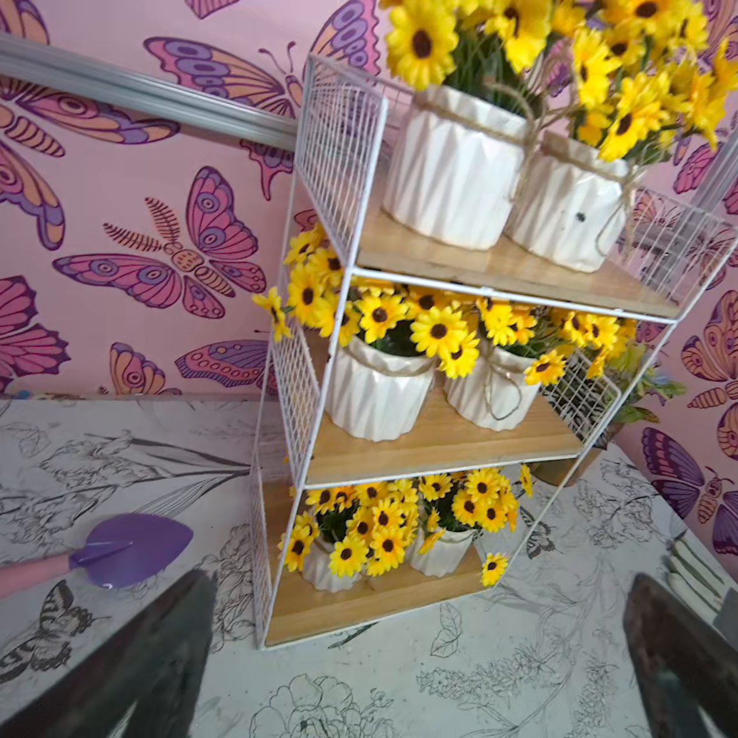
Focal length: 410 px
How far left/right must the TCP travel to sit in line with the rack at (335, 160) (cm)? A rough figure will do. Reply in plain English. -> Taken left-right from the claw, the rack at (335, 160) is located 5 cm to the left.
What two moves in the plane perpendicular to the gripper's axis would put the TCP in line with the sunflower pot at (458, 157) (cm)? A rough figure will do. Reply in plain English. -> In the end effector's frame, pointing the fingers straight at the sunflower pot at (458, 157) calls for a shift of 2 cm to the right and 8 cm up.
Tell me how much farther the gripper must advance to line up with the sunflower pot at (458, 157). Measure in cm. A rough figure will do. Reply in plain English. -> Only counting the approach direction, the sunflower pot at (458, 157) is forward of the fingertip plane by 21 cm.
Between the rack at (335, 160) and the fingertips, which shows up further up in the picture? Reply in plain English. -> In the picture, the rack at (335, 160) appears further up.
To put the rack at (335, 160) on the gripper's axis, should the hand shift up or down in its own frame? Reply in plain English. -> In the end effector's frame, pointing straight at the rack at (335, 160) requires the gripper to move up.
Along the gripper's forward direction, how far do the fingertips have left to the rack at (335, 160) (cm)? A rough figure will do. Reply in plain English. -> Along the gripper's pointing direction, the rack at (335, 160) lies ahead of the fingertips by 22 cm.
